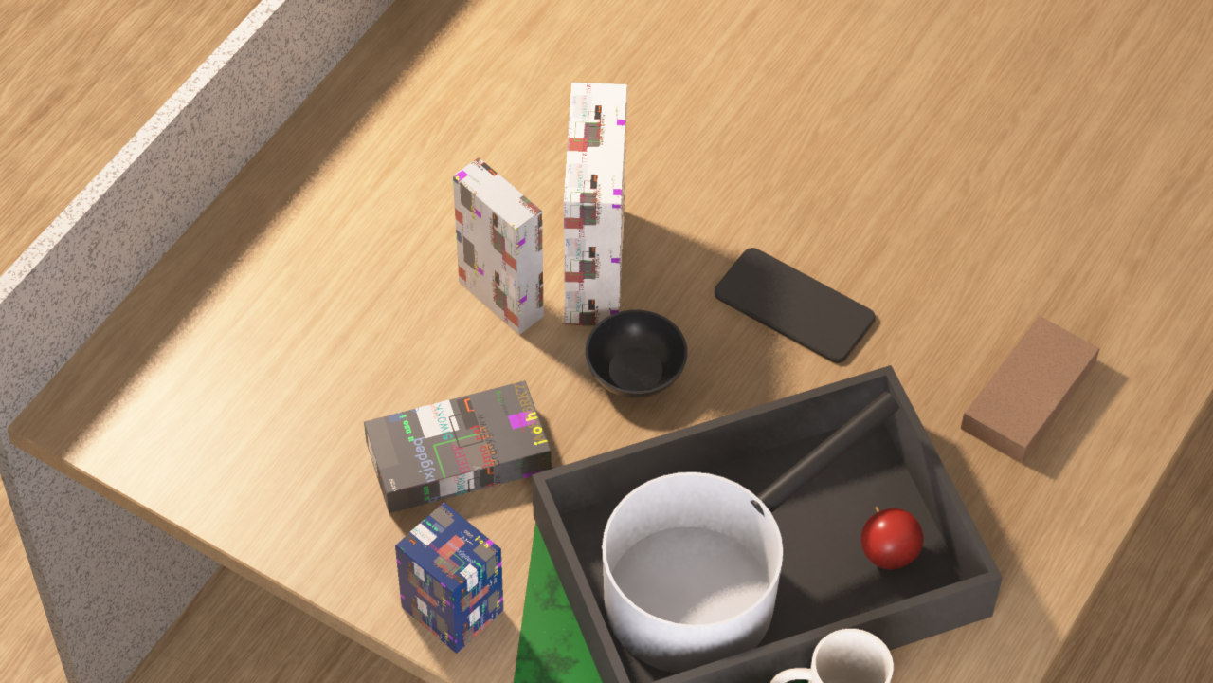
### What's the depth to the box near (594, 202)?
2.62 metres

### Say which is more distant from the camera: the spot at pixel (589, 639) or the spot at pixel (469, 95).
the spot at pixel (469, 95)

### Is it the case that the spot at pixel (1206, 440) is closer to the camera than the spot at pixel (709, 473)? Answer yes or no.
no

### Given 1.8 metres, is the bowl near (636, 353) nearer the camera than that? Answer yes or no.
no

